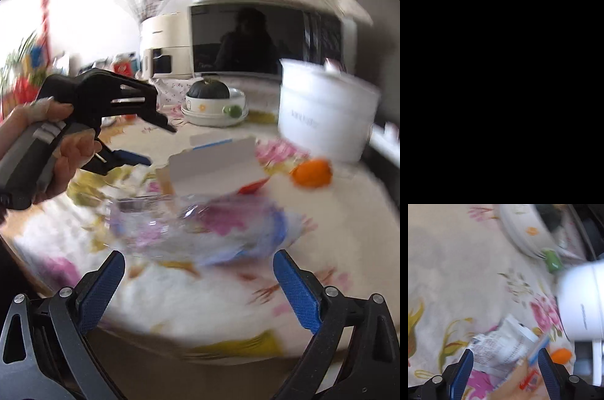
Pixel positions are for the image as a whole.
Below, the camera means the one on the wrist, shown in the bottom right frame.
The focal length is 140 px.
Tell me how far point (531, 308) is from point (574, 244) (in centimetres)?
32.8

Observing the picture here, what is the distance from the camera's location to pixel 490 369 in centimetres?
17.0

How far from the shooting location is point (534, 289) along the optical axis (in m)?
0.292

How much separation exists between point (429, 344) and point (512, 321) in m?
0.132

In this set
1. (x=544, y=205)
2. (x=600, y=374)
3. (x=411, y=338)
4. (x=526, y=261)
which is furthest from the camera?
(x=600, y=374)

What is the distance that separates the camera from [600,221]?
0.958 ft

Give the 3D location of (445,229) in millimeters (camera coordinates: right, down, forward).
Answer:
(-81, -102, 161)

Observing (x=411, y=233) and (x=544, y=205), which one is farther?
(x=544, y=205)

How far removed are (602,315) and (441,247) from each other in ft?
1.117

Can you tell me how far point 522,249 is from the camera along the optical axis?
257 mm

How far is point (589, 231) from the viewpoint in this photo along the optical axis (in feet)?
1.112

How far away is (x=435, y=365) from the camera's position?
12.2 centimetres

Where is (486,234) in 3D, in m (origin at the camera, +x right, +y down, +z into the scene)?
(-0.032, -0.116, 0.218)

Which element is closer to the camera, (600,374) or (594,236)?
(594,236)

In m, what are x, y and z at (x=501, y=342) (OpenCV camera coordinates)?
(-0.007, 0.058, 0.194)

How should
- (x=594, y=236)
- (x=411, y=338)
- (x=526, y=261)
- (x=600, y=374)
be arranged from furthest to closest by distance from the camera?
(x=600, y=374) > (x=594, y=236) > (x=526, y=261) > (x=411, y=338)

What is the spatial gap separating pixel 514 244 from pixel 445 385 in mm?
253

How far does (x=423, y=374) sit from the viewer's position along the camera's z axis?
109 mm

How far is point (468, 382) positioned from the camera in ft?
0.471

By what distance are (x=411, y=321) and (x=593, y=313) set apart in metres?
0.344

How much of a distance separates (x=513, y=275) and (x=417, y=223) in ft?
0.583

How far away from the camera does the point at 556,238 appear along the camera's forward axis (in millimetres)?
288

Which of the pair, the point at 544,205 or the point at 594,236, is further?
the point at 594,236
